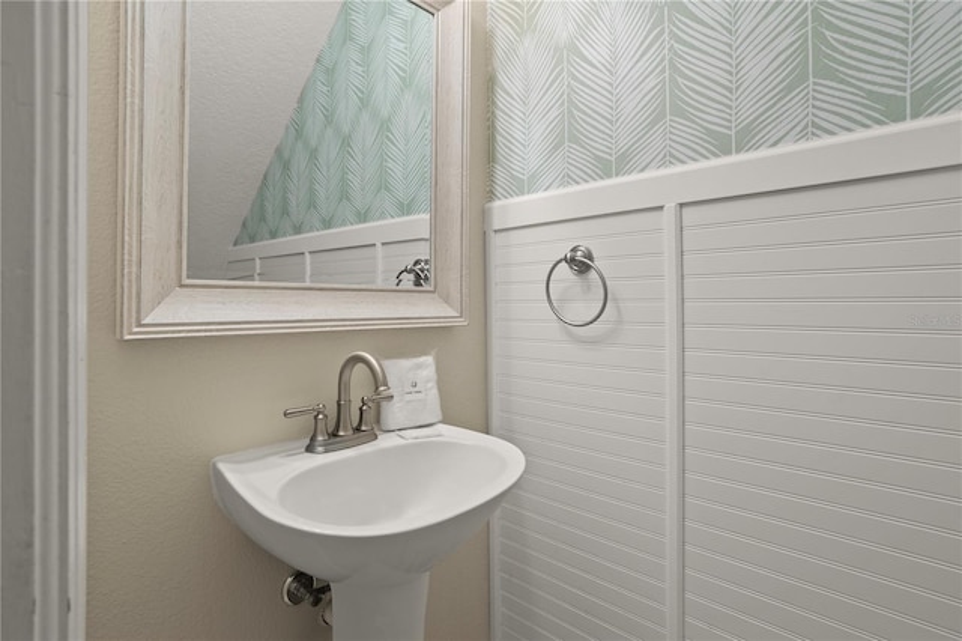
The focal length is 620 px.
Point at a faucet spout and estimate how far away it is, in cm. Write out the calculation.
Pixel: (346, 390)
Edge pixels: (337, 435), (373, 357)
Size in pixels = √((373 − 337)² + (435 − 357)²) = 86 px
Actual size ≈ 15.9 cm
Depth = focal length × actual size / size in pixels = 620 × 15.9 / 86 = 114.6 cm
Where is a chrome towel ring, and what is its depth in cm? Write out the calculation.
Pixel: (579, 268)
Edge pixels: (573, 325), (579, 246)
Size in pixels = √((579 − 573)² + (325 − 246)²) = 79 px
Actual size ≈ 16.6 cm
Depth = focal length × actual size / size in pixels = 620 × 16.6 / 79 = 130.3 cm
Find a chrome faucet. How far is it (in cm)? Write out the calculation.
Pixel: (343, 410)
Edge pixels: (313, 453), (381, 364)
Size in pixels = √((381 − 313)² + (453 − 364)²) = 112 px
Actual size ≈ 20.6 cm
Depth = focal length × actual size / size in pixels = 620 × 20.6 / 112 = 114.0 cm
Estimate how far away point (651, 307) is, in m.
1.19
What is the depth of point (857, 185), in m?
0.96
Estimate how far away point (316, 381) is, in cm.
117.6
